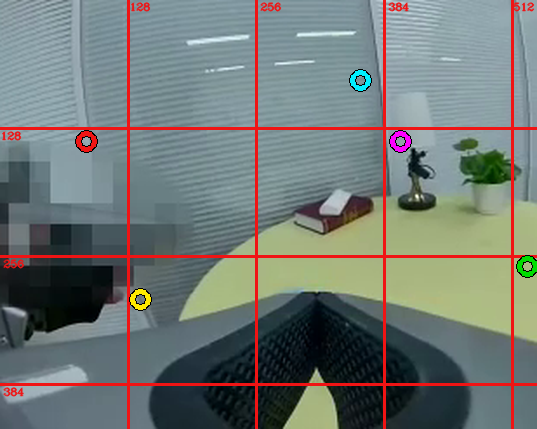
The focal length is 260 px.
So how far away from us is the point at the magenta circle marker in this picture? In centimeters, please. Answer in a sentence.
The point at the magenta circle marker sits 75.2 centimetres from the camera.
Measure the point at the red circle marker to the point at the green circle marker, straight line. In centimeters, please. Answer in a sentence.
The vector from the point at the red circle marker to the point at the green circle marker has a length of 128.4 centimetres.
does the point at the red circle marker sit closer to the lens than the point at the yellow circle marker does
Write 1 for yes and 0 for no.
1
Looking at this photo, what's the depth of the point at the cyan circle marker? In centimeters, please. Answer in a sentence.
The estimated depth of the point at the cyan circle marker from the camera is 88.5 centimetres.
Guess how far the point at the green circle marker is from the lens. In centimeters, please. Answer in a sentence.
In camera coordinates, the point at the green circle marker has a depth of 38.2 centimetres.
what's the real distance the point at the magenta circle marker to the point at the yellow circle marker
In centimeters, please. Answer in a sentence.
The point at the yellow circle marker lies at a distance from the point at the magenta circle marker of about 114.3 centimetres.
